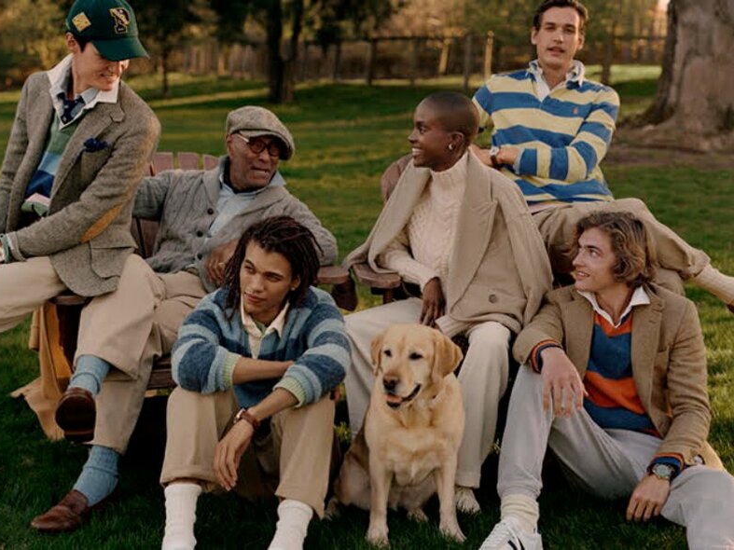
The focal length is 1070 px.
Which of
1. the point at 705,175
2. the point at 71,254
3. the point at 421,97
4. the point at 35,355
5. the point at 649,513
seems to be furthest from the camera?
the point at 421,97

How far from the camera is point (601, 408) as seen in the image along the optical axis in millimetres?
4155

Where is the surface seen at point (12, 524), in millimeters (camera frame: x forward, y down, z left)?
(4099, 957, 1359)

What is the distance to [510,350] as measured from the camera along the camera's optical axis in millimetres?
4413

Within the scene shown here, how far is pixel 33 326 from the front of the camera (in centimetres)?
531

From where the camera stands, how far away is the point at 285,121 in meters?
22.3

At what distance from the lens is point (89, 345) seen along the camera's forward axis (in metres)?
4.24

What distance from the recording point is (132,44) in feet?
14.5

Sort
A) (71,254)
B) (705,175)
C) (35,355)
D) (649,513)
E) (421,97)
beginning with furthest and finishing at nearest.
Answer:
(421,97), (705,175), (35,355), (71,254), (649,513)

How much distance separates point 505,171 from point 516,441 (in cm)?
174

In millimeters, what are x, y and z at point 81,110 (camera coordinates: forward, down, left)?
(4521, -696, 1207)

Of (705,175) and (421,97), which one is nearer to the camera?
(705,175)

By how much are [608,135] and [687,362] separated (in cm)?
153

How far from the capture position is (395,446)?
3.89 metres

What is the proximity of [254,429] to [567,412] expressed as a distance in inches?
43.7

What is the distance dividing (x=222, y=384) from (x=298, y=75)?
29.5 m

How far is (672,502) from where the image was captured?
12.3 feet

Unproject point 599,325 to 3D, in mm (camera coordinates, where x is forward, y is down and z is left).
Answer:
(4112, 196, -894)

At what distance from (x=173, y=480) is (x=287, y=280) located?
0.83 meters

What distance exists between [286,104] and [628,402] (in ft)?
73.4

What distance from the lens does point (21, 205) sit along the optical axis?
4627 millimetres

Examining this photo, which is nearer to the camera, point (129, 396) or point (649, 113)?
point (129, 396)
